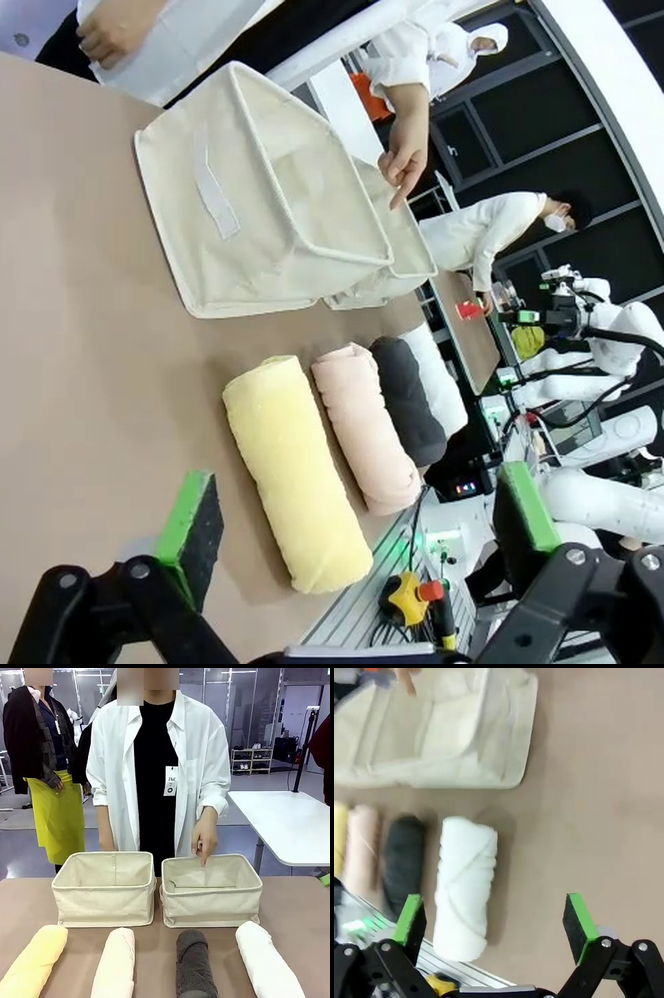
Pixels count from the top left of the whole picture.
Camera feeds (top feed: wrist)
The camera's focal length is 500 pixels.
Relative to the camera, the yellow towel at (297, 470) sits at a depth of 424 millimetres.
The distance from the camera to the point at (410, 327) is 1107 millimetres.
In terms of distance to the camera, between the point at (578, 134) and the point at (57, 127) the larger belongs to the point at (578, 134).
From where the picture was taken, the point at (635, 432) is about 4012 millimetres away.
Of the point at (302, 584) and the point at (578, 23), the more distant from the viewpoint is the point at (578, 23).
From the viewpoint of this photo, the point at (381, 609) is 800 millimetres away.
